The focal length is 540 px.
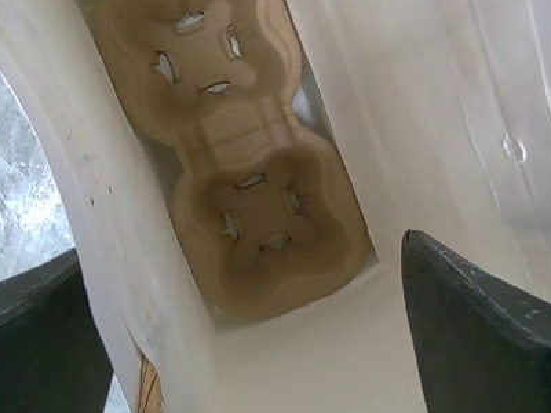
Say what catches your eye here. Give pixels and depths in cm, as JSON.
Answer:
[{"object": "cardboard carrier", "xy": [230, 138], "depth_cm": 31.4}]

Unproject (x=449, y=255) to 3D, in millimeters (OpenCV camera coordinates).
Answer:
(39, 11, 120)

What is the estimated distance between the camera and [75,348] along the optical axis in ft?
0.363

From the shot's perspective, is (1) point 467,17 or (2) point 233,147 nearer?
(1) point 467,17

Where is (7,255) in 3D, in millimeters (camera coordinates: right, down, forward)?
(-170, 31, 348)

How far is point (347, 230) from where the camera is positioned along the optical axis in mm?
329

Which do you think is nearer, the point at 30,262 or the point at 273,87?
the point at 273,87

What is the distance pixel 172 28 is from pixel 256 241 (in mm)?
143

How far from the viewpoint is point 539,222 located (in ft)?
0.455

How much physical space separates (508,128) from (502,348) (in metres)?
0.072

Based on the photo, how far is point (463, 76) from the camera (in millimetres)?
147

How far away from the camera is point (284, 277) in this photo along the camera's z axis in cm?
34.0

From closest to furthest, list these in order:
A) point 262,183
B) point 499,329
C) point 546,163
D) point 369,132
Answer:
point 499,329 → point 546,163 → point 369,132 → point 262,183

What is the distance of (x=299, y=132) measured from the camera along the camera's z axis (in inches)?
12.37

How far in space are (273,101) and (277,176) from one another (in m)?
0.050

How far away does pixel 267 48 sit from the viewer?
31.4cm

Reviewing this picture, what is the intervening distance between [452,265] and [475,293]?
0.055 feet

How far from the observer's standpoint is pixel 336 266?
0.335 metres
